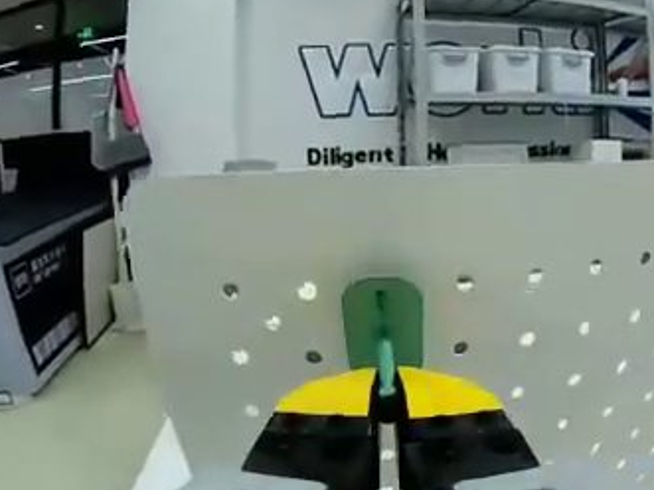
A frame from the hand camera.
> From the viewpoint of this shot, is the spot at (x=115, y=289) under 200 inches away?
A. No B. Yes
B
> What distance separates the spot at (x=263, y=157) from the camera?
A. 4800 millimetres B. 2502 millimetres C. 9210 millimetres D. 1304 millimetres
B
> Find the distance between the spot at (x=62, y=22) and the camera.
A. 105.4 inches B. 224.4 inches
A
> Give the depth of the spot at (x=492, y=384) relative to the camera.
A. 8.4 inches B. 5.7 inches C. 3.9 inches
B
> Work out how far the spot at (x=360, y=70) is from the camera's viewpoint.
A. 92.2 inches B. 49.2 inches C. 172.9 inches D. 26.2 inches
A
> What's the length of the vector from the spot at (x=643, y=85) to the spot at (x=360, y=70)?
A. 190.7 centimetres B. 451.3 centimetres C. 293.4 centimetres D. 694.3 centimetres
A
